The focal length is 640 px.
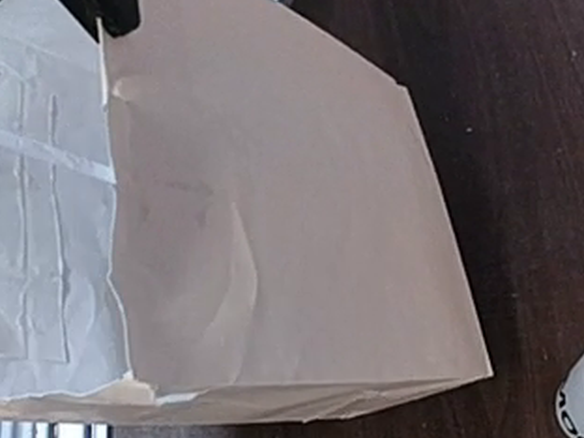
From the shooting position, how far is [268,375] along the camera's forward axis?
0.215 m

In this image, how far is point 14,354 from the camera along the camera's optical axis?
0.259m

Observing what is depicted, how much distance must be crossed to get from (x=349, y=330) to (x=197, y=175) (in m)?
0.096

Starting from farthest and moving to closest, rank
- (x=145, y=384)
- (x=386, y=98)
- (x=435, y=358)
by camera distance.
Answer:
(x=386, y=98), (x=435, y=358), (x=145, y=384)

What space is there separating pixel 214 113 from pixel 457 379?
0.199 meters

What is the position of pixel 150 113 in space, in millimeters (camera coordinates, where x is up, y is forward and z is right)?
(36, 214, -49)

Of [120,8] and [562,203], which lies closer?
[120,8]

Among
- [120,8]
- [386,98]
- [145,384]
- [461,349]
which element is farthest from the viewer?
[386,98]

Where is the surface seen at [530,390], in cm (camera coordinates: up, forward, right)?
(-12.1, 41.6, 16.7)

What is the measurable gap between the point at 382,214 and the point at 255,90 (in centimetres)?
10.0

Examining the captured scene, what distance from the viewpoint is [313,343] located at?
0.242 metres

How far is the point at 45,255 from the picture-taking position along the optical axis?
28.7 cm

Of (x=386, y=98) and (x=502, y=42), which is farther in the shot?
(x=502, y=42)

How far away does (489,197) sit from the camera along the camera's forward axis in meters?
0.490

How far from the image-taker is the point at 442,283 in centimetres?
36.0

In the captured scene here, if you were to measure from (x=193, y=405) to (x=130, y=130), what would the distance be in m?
0.095

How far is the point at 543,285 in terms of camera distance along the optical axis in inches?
17.78

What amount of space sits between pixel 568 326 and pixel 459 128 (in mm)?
190

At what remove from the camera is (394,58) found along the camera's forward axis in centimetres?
56.2

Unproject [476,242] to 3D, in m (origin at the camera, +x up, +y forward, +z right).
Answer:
(-0.018, 0.472, 0.141)

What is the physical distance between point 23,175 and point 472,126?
1.216 feet

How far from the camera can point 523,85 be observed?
542mm

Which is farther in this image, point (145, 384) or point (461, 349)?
point (461, 349)
